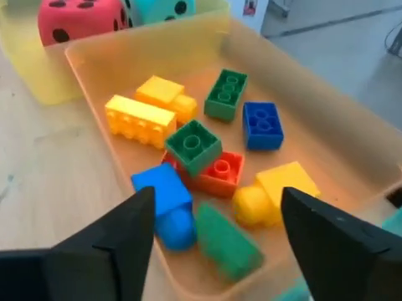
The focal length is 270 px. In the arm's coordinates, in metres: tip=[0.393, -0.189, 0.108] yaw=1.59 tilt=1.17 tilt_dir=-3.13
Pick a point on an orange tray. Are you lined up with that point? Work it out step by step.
Orange tray: pixel (328, 109)
Going straight down, the gripper lands at: (208, 289)
Offset right in the image ~ 0.108 m
Offset up in the image ~ 0.133 m
Image right, in the arm's axes = (cos(yaw), sin(yaw)) = (cos(1.59), sin(1.59)) = (-0.019, 1.000)
Image up, in the arm's axes = (-sin(yaw), cos(yaw)) = (-1.000, -0.019)
Move = offset right * image right + offset up * image up = 0.108 * (-0.019, 1.000) + 0.133 * (-1.000, -0.019) = (-0.135, 0.105) m
Goal = tip + move = (0.393, -0.189) + (-0.135, 0.105) = (0.258, -0.084) m
Length of the move = sqrt((-0.135)**2 + 0.105**2) = 0.171 m
Lined up (within 0.02 m)? 0.171 >= 0.02, so no
